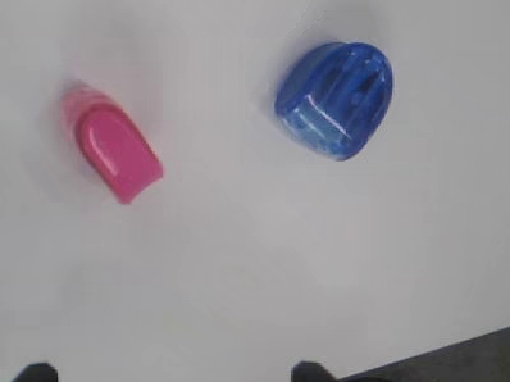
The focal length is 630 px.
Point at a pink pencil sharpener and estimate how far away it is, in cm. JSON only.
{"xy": [109, 139], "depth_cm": 19.3}
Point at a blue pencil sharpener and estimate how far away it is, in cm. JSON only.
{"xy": [332, 103], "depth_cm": 23.1}
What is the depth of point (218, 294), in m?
0.26
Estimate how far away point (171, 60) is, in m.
0.23
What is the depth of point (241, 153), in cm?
24.5
